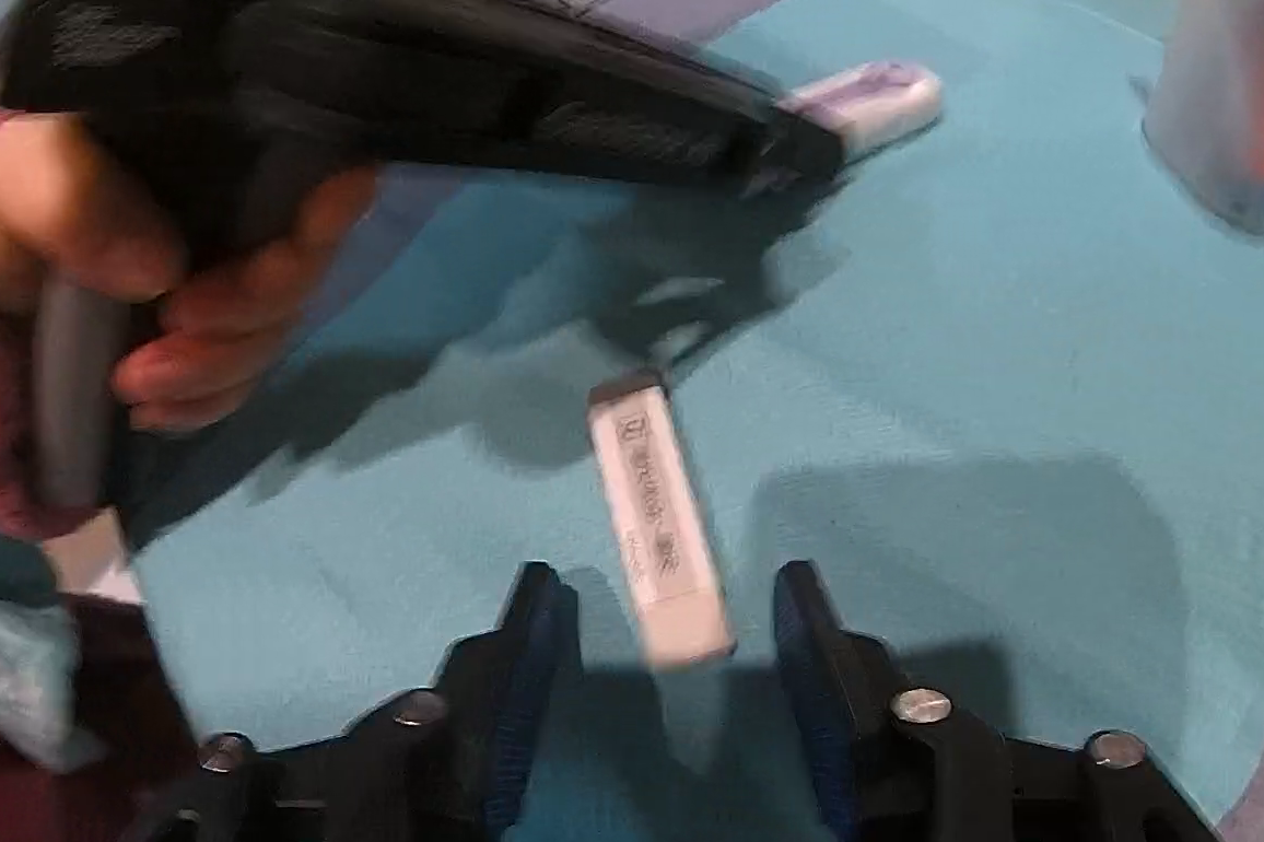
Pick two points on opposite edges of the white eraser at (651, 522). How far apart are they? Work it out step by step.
True size ≈ 1.8 cm
Endpoints: (613, 532), (702, 511)
Size in pixels = √((702 - 613)² + (532 - 511)²) = 91 px
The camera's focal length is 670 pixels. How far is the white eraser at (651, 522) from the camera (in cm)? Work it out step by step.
Distance from the camera = focal length · true size / size in pixels = 670 · 1.8 / 91 = 13.3 cm
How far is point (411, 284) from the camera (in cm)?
17.3
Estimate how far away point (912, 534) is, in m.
0.126
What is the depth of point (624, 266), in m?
0.168
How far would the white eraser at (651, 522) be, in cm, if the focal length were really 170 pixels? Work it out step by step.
Distance from the camera = focal length · true size / size in pixels = 170 · 1.8 / 91 = 3.4 cm
